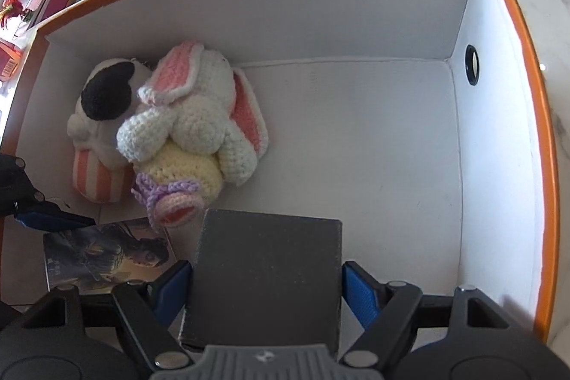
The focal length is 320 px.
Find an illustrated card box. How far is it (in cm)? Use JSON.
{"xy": [101, 253], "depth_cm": 17.1}
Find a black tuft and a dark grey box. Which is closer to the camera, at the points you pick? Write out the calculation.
Black tuft: pixel (106, 103), depth ≈ 16.7 cm
Dark grey box: pixel (269, 271), depth ≈ 12.9 cm
Comparison: 12.9 < 16.7
Closer: dark grey box
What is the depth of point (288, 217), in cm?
14.2
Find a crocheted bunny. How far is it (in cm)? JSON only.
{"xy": [196, 125], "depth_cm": 16.0}
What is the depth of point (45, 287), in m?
0.192
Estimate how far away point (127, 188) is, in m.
0.218
